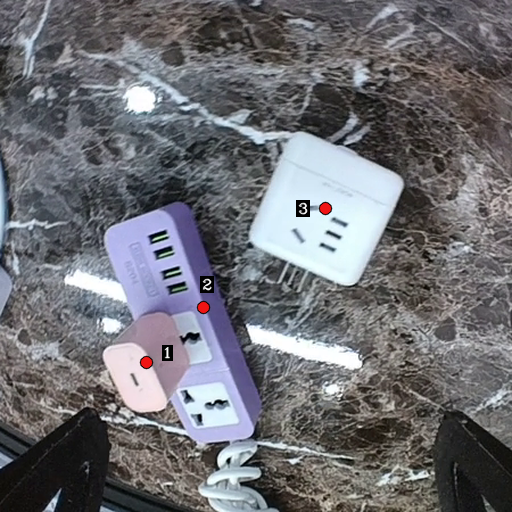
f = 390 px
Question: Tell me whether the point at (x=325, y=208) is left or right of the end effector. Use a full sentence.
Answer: In this image, the point at (x=325, y=208) sits on the gripper's right.

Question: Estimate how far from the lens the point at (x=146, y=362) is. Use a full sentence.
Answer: From the viewpoint of this photo, the point at (x=146, y=362) is 18.4 cm away.

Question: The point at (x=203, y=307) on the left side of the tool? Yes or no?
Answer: Yes

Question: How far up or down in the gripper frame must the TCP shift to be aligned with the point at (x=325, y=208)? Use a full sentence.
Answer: Measured in the wrist cam image, the point at (x=325, y=208)'s vertical distance from the end effector's aim line is 2.6 cm up.

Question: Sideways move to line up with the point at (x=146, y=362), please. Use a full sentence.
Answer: The side offset from the fingertips to the point at (x=146, y=362) works out to 6.4 cm left.

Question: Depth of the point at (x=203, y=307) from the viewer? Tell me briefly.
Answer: The depth of the point at (x=203, y=307) is 21.9 cm.

